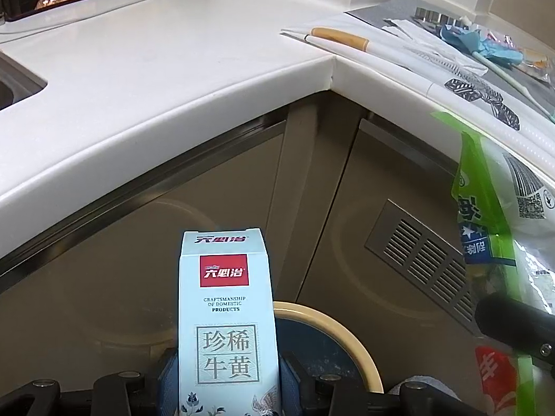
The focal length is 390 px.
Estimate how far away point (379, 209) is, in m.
0.43
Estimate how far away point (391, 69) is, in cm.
31.8
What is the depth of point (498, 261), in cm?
13.7
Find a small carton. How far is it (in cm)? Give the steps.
Position in the image: (230, 408)
Endpoints: (178, 350), (276, 346)
Size in pixels = √((276 − 178)² + (350 − 346)²) = 98 px
Actual size ≈ 3.8 cm
Distance from the camera = focal length × actual size ÷ size in pixels = 390 × 3.8 ÷ 98 = 15.1 cm
